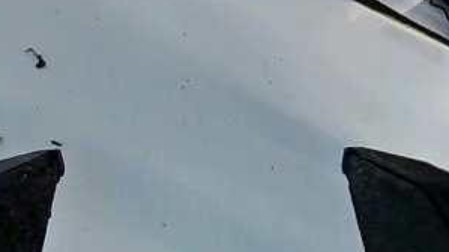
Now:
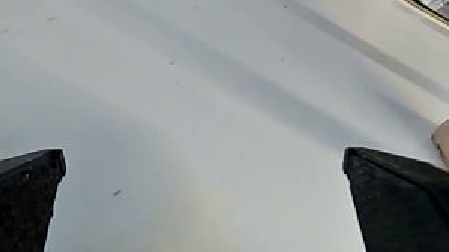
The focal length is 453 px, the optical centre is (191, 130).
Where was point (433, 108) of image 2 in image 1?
hidden
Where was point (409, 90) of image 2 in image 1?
hidden
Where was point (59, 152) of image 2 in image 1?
on the gripper
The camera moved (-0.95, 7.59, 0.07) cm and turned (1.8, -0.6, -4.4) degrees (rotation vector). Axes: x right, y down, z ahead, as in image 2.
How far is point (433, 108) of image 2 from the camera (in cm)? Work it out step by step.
In image 1: hidden, so can't triangulate
Estimated depth ≈ 32.2 cm
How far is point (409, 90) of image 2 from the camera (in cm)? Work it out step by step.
In image 1: hidden, so can't triangulate
Estimated depth ≈ 33.2 cm
